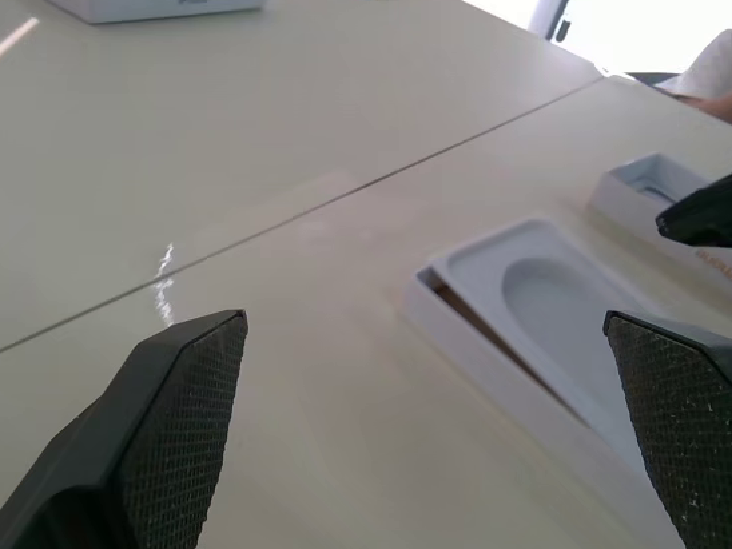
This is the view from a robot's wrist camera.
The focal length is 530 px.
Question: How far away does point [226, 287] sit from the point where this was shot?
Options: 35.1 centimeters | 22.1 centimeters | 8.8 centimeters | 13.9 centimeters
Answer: 22.1 centimeters

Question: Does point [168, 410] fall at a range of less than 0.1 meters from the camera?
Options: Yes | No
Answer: Yes

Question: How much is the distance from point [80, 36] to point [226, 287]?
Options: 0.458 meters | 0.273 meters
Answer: 0.273 meters

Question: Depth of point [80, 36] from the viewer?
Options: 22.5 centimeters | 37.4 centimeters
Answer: 37.4 centimeters

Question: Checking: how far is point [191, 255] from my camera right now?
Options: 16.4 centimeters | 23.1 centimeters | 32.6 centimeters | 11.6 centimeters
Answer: 23.1 centimeters

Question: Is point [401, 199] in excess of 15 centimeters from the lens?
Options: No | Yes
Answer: Yes

